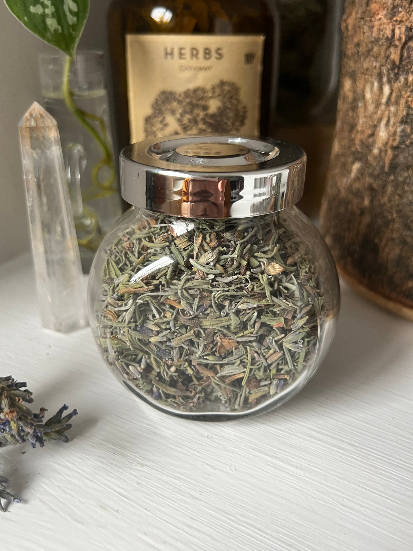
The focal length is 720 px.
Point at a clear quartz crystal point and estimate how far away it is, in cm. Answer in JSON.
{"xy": [52, 224], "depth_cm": 25.2}
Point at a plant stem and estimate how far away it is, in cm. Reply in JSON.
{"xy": [95, 134], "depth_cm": 27.6}
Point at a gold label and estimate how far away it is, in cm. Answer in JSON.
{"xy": [193, 83], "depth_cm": 27.7}
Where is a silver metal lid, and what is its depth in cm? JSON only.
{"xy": [212, 175], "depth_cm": 19.1}
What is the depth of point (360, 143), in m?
0.27
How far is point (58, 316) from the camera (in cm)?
26.6
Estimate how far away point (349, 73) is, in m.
0.27
